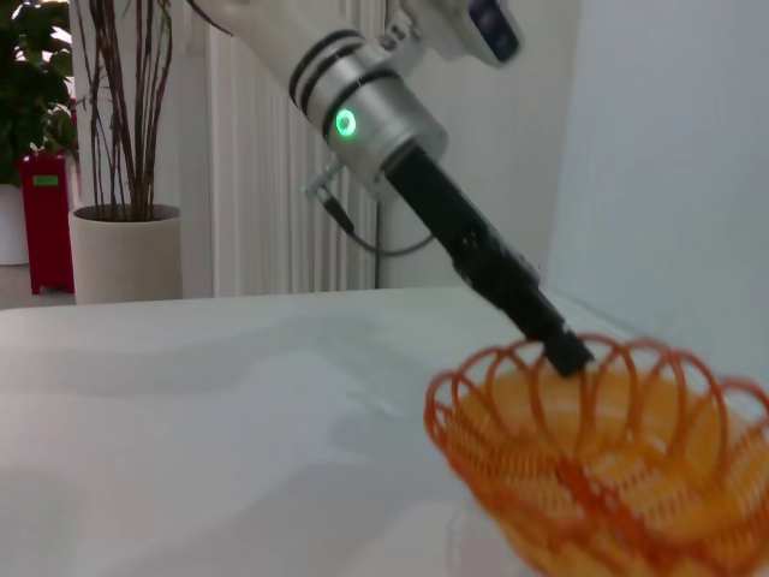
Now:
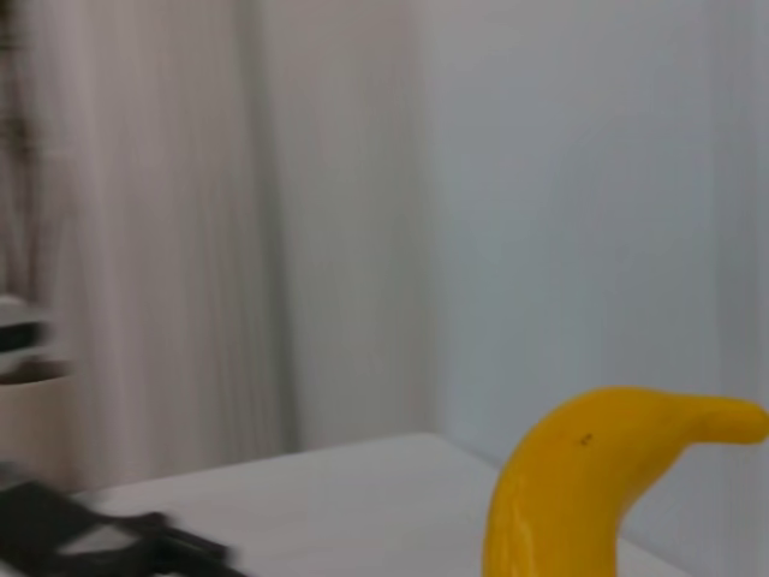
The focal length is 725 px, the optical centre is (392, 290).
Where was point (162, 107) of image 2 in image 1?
out of view
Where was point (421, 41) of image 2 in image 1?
out of view
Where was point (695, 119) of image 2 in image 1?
out of view
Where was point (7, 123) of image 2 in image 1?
out of view
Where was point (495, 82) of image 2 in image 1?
out of view
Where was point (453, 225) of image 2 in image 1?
[619, 66]
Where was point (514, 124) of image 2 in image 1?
out of view
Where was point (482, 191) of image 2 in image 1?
[660, 27]
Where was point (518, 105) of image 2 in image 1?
out of view
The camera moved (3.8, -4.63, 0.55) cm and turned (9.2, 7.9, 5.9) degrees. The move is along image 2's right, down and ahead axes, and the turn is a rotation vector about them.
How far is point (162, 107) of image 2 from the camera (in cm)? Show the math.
In image 1: out of view, so can't triangulate
Estimated depth ~ 138.6 cm
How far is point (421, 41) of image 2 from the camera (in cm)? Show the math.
In image 1: out of view, so can't triangulate
Estimated depth ~ 78.3 cm
